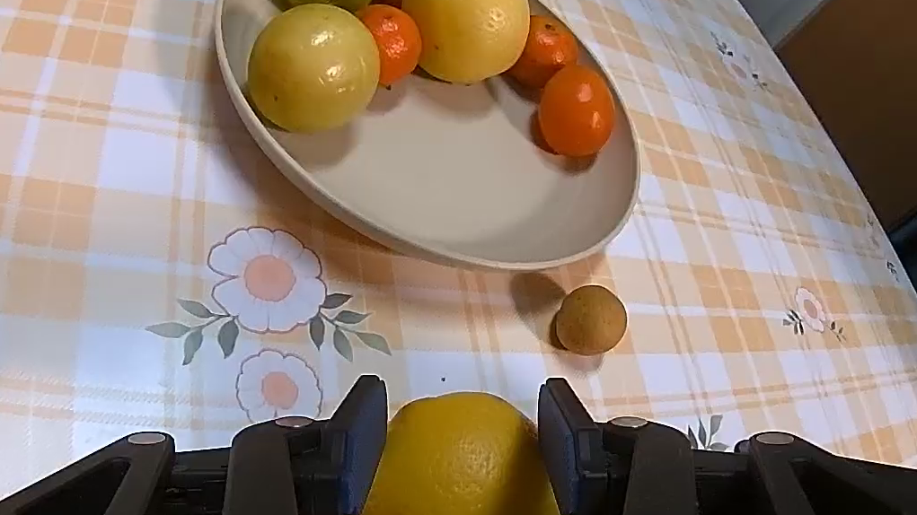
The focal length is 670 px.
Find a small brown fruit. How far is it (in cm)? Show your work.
Location: (592, 319)
Opposite edges: (573, 355), (607, 288)
Size in the image = √((607 - 573)² + (355 - 288)²) = 75 px
Physical size ≈ 2.8 cm
Distance = focal length · physical size / size in the image = 670 · 2.8 / 75 = 25.0 cm
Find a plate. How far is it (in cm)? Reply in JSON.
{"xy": [437, 203], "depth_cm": 25.7}
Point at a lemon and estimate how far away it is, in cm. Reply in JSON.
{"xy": [469, 490], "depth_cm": 13.7}
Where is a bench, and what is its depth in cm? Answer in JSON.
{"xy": [24, 167], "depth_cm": 18.3}
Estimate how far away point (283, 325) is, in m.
0.202
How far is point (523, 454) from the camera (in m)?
0.145
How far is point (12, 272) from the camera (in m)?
0.165
